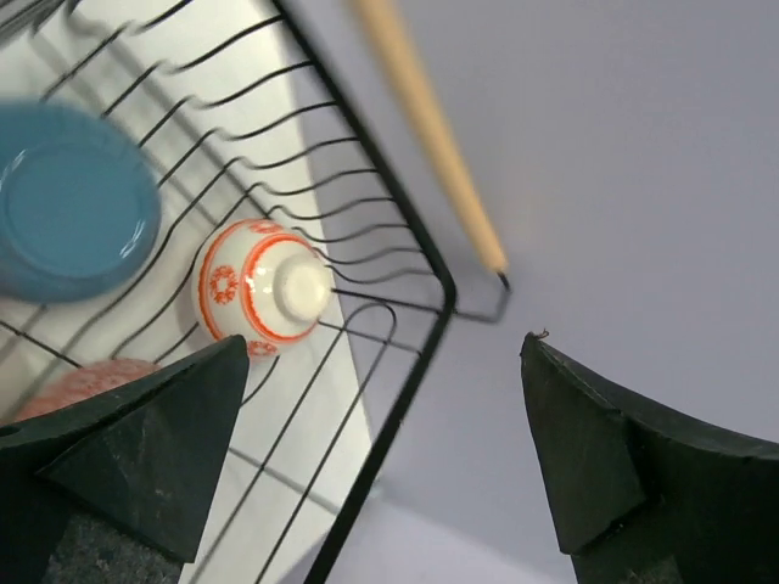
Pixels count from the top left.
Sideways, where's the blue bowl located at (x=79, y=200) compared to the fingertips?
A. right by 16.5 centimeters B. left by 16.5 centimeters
B.
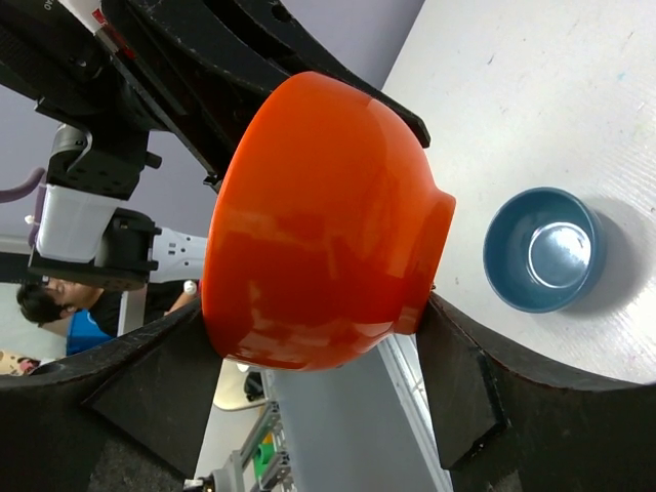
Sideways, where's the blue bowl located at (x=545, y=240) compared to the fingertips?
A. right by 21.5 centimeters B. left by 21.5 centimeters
A.
